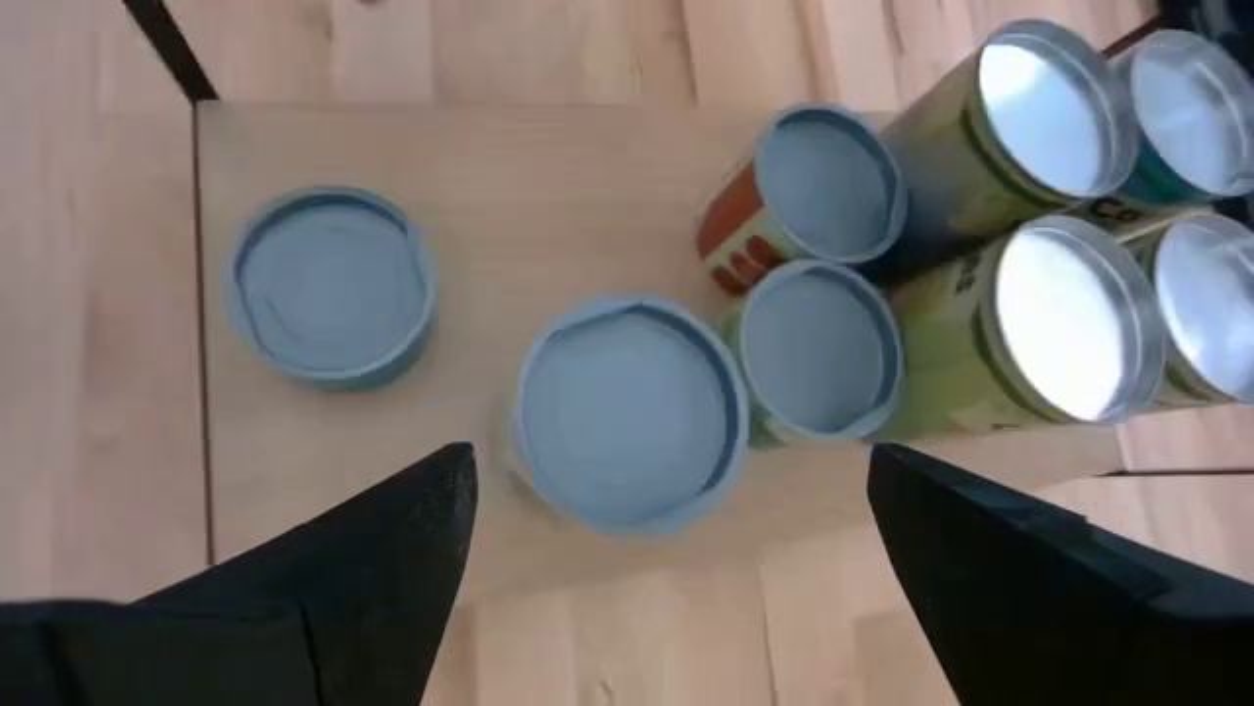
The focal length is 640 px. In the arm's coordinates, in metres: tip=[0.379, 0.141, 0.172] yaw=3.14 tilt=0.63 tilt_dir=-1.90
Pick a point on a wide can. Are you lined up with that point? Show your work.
Wide can: pixel (627, 410)
Spot straight below the gripper: (611, 481)
Offset right in the image ~ 0.005 m
Offset up in the image ~ 0.018 m
Image right, in the arm's axes = (cos(yaw), sin(yaw)) = (cos(3.14), sin(3.14)) = (-1.000, 0.002)
Image up, in the arm's axes = (-sin(yaw), cos(yaw)) = (-0.002, -1.000)
Move = offset right * image right + offset up * image up = 0.005 * (-1.000, 0.002) + 0.018 * (-0.002, -1.000) = (-0.005, -0.018) m
Target = tip + move = (0.379, 0.141) + (-0.005, -0.018) = (0.374, 0.123) m
Length of the move = sqrt((-0.005)**2 + (-0.018)**2) = 0.019 m
Lined up (within 0.02 m)? 0.019 < 0.02, so yes
